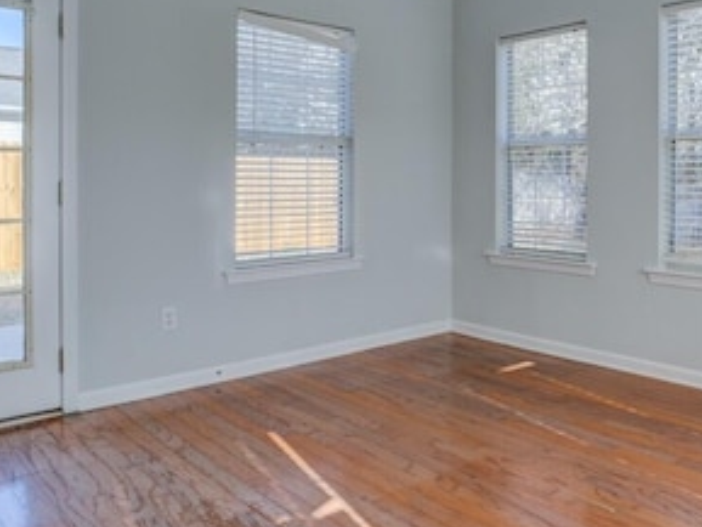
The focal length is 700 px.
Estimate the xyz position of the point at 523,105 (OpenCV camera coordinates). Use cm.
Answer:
(124, -114, 486)

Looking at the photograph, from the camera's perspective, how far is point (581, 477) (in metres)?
2.87

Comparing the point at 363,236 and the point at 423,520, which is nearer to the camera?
the point at 423,520

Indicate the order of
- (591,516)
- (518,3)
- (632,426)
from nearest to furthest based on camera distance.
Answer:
(591,516)
(632,426)
(518,3)

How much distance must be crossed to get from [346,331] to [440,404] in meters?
1.34

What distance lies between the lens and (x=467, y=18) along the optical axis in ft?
16.9

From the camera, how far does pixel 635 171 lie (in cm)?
403

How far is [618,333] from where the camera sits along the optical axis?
14.0 ft

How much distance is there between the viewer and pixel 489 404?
3.84 metres

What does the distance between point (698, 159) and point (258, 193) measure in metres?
2.73

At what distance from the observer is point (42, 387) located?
163 inches

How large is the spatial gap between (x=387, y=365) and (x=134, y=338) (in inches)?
57.9

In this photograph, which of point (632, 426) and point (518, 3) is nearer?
point (632, 426)

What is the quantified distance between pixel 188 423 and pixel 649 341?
8.47ft

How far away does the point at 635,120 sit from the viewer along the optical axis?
3.99m

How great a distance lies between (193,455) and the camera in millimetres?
3485

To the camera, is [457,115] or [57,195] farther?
[457,115]

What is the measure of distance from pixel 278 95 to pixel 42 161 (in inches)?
54.0

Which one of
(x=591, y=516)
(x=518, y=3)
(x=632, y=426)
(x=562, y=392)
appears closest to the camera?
(x=591, y=516)

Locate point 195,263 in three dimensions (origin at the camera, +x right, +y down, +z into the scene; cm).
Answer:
(-85, -3, 448)

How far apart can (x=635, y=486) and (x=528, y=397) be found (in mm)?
1196

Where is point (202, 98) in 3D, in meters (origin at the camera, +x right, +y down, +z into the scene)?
(-0.82, -0.99, 4.37)

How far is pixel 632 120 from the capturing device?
158 inches
